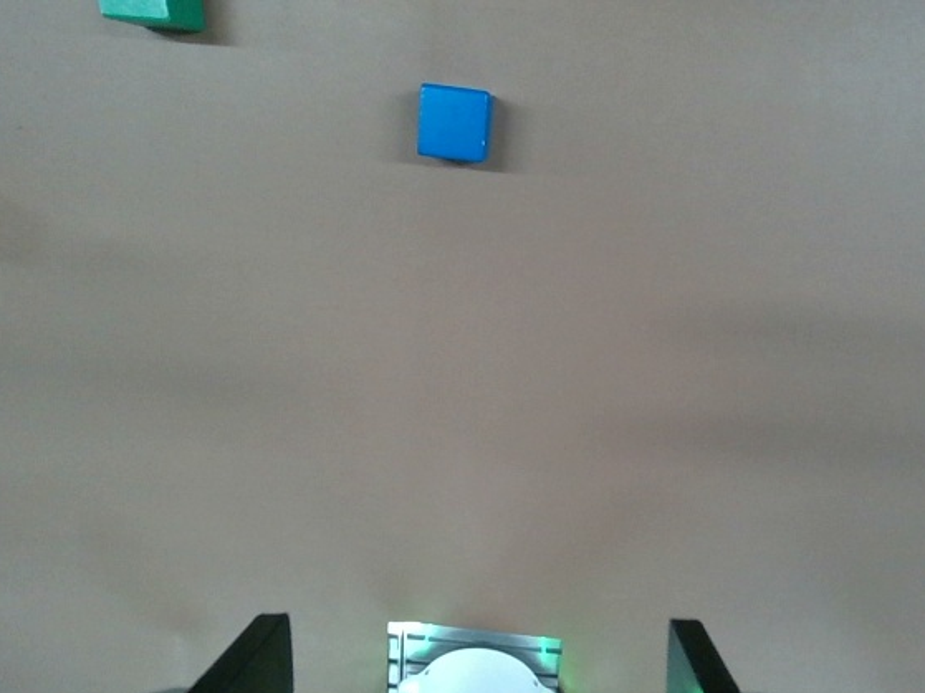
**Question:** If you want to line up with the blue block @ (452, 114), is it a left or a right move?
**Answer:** left

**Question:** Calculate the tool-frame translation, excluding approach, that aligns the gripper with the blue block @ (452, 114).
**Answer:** The gripper should go 4.2 cm left and 23.3 cm up.

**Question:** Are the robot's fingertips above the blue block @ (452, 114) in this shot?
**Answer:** No.

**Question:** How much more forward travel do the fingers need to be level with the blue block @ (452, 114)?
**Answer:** Estimated 33.6 cm.

